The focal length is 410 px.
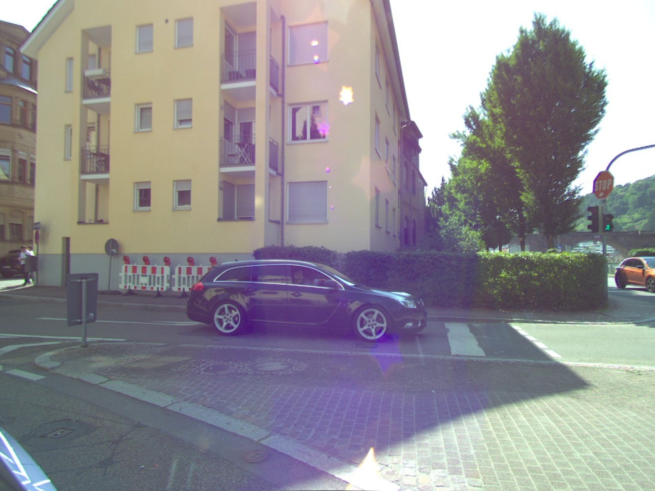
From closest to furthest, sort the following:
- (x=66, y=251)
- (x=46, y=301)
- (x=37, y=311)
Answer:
(x=37, y=311) → (x=46, y=301) → (x=66, y=251)

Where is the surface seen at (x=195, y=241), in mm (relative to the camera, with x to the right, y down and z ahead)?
(-4448, -143, 13884)

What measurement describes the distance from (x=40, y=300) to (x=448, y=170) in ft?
74.9

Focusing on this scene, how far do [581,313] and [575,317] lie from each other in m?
0.71

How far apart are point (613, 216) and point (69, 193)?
18.6 m

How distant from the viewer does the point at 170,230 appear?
1418 cm

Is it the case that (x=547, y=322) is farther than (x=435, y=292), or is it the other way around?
(x=435, y=292)

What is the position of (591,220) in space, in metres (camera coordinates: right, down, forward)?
(8.43, -0.78, 12.91)

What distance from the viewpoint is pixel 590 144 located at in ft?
49.6

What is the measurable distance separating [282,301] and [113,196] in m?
10.4

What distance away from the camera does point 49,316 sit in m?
10.3

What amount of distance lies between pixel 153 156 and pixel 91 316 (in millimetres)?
6244

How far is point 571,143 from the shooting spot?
14.9 m

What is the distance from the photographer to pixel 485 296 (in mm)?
11494

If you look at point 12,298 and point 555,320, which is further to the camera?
point 12,298

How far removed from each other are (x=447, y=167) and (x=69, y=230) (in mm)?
21772

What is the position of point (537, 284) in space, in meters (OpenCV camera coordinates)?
(5.87, 1.05, 11.32)

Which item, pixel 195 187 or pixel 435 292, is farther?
pixel 195 187

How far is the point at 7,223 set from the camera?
25496mm

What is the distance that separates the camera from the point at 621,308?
11.4m

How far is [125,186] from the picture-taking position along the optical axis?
1470 centimetres

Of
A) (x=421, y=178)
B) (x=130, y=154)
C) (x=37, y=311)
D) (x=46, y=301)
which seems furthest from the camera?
(x=421, y=178)

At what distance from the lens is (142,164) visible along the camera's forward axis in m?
14.6
